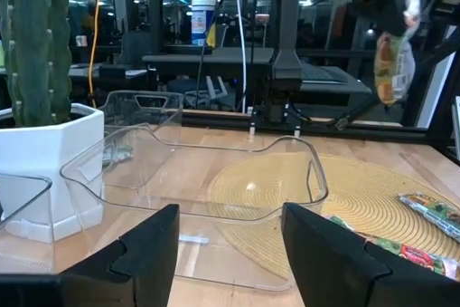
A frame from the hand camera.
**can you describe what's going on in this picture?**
a black two-fingered gripper is pointed at a clear plastic bin on a wooden table, with more clear bins nearby. there's a cactus in a white pot on the left, and a round woven mat with some colorful wrapped packets on the right. another packet hangs in the air at the upper right, and the background looks like a dark room with desks or equipment.

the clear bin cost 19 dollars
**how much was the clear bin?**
it cost 19 dollars.

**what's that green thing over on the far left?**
it's a cactus in a white pot.

**what in-plane offset gets the end effector aligned with the point near (392, 60) in the wrist cam view**
18.6 cm right and 5.6 cm up, then it's aligned.

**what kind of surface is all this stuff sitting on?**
it's sitting on a light wooden tabletop.

